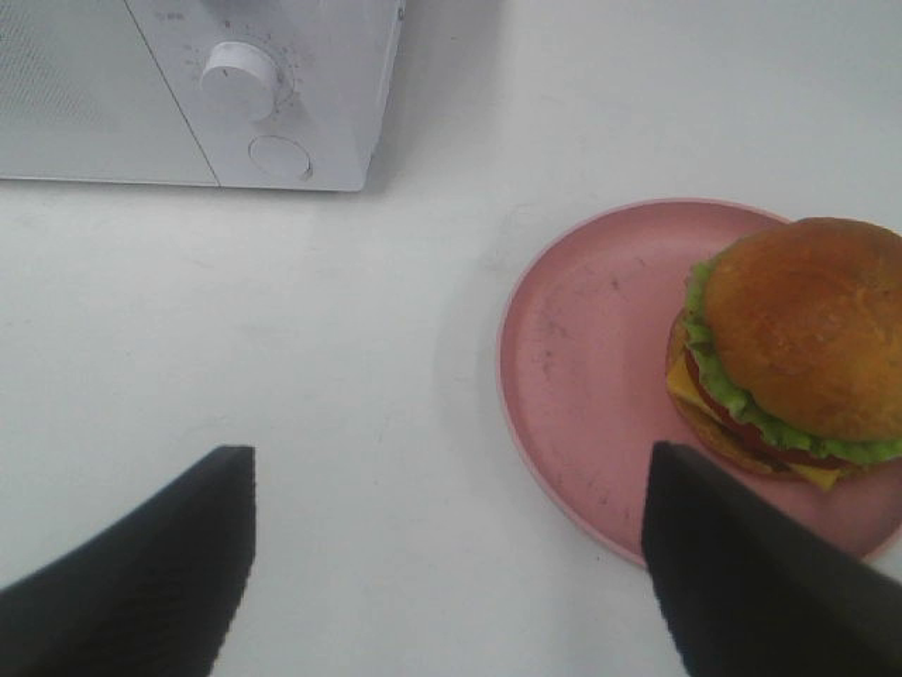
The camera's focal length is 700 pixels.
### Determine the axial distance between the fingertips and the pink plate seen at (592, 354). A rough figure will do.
Roughly 25cm ahead of the tips.

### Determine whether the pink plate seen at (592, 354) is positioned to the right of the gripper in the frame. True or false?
true

